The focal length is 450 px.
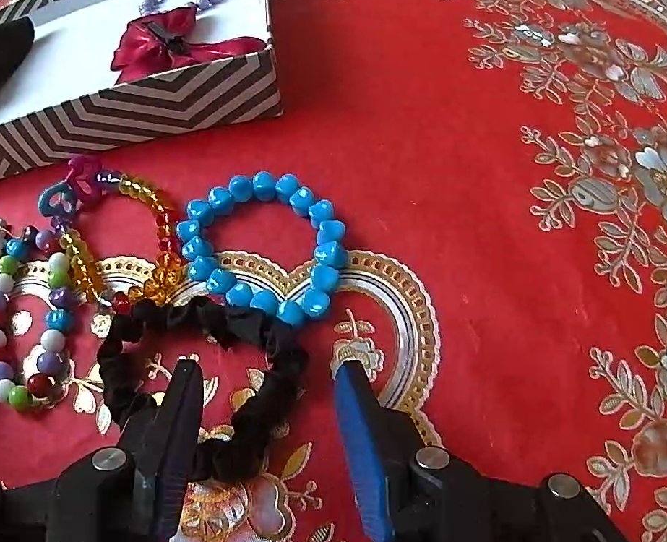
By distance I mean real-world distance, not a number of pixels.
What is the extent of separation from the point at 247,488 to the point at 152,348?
0.191 feet

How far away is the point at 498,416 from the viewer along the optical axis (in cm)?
12.5

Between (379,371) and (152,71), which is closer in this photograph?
(379,371)

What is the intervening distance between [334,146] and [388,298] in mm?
73

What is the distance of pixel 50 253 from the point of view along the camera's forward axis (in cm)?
16.1

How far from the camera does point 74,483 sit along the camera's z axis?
0.063m

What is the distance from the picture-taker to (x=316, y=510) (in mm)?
115

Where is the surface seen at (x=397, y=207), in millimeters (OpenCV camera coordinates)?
(24, -24, 165)

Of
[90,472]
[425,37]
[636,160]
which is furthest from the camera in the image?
[425,37]

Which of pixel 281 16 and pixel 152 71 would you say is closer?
pixel 152 71

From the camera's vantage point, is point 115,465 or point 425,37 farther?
point 425,37

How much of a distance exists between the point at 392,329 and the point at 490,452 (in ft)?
0.165

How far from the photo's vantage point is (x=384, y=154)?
179mm

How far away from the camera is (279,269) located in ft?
0.509

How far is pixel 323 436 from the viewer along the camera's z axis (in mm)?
126

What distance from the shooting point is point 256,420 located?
12.2cm

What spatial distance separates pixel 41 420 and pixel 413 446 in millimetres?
129

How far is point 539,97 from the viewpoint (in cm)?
19.4

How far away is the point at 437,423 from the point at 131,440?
3.39 inches

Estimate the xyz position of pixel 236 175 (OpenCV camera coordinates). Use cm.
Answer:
(-3.9, -3.9, 17.8)

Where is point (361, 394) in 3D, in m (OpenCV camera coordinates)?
(0.007, 0.030, 0.106)

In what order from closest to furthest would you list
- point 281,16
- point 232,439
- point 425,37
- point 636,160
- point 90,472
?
point 90,472
point 232,439
point 636,160
point 425,37
point 281,16

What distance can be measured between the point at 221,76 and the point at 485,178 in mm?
115
